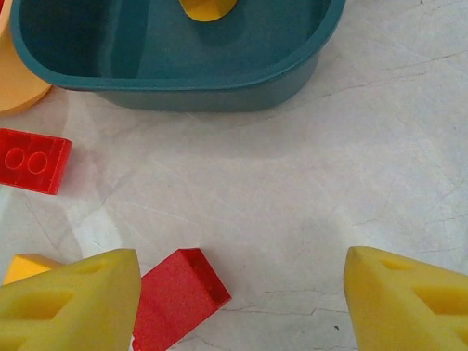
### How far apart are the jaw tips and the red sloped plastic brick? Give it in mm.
82 mm

